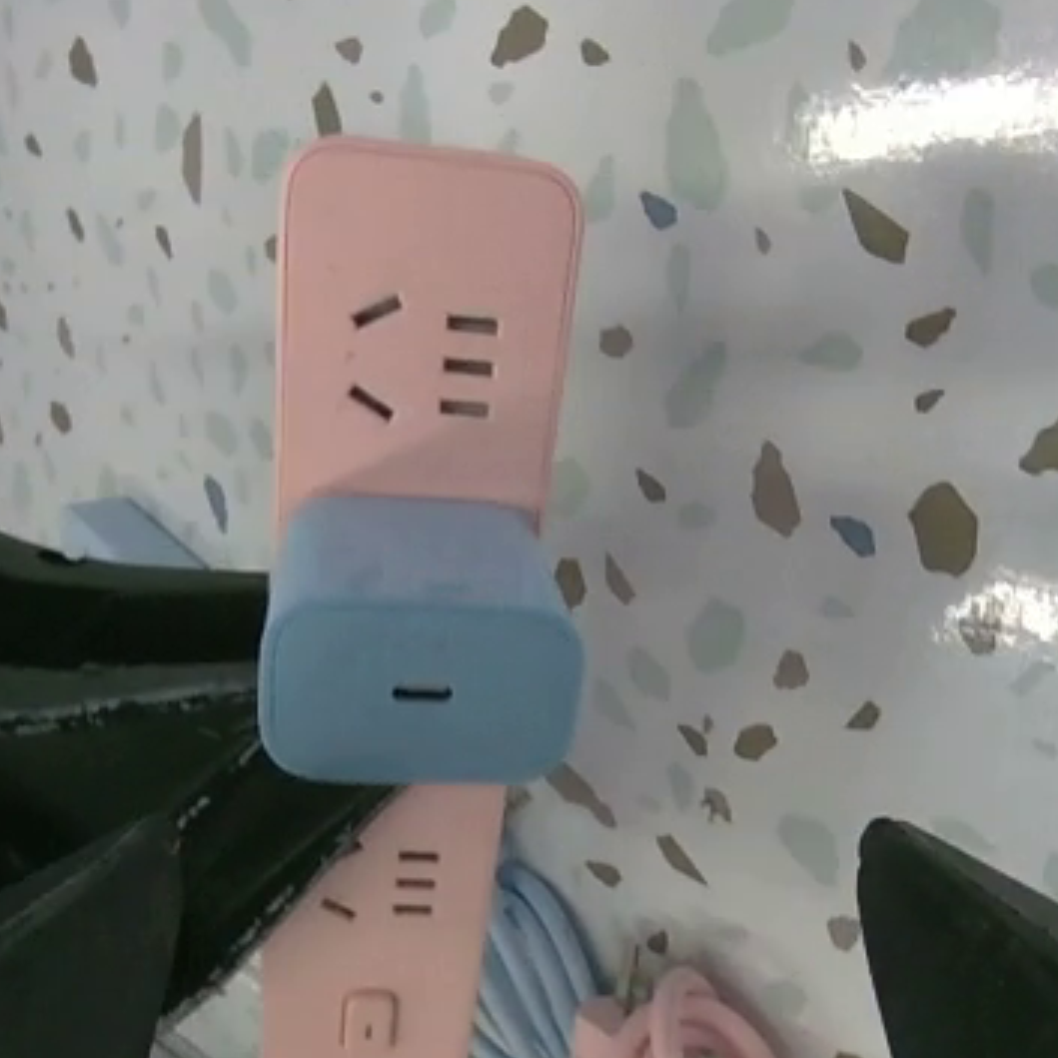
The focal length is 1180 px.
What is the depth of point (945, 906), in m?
0.120
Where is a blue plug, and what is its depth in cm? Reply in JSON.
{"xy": [421, 660], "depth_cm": 15.4}
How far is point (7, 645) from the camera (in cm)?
22.3
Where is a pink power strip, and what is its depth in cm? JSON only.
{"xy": [427, 283], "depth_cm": 17.1}
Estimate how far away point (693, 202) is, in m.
0.254
